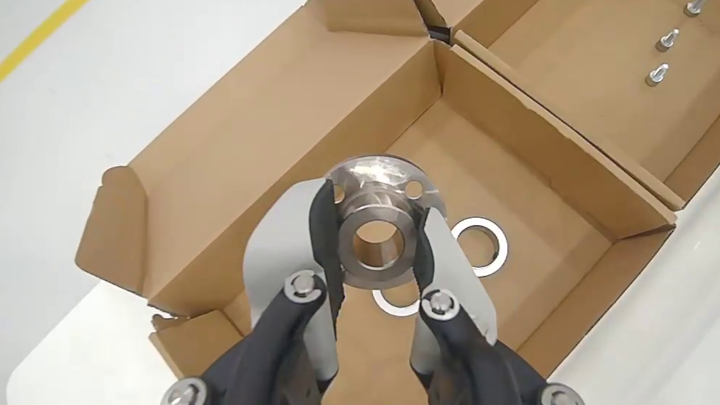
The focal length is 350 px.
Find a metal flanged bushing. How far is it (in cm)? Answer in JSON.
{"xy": [385, 196], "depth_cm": 12.6}
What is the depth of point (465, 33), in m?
0.294
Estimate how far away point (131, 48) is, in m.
1.280
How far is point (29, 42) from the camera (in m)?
1.344
